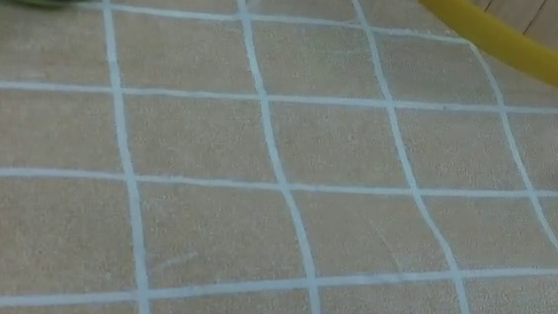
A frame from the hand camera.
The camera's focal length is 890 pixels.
viewer distance to the surface at (475, 302):
28.4 centimeters.
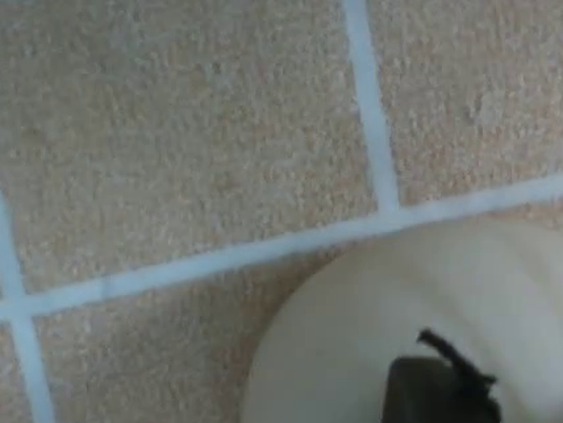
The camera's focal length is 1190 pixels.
viewer distance to the surface at (551, 418):
12.2 centimeters.
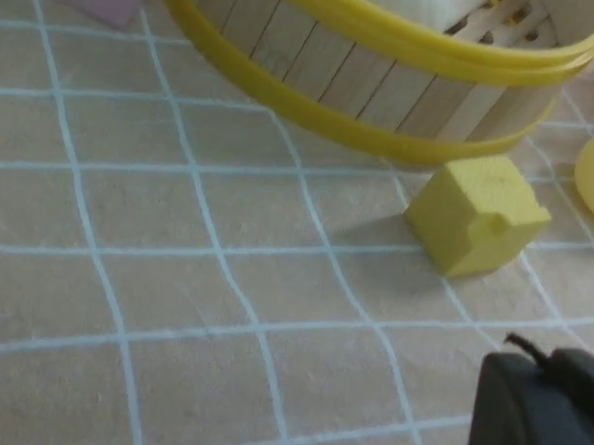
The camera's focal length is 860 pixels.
viewer distance to the surface at (428, 0):
37.7 centimeters.
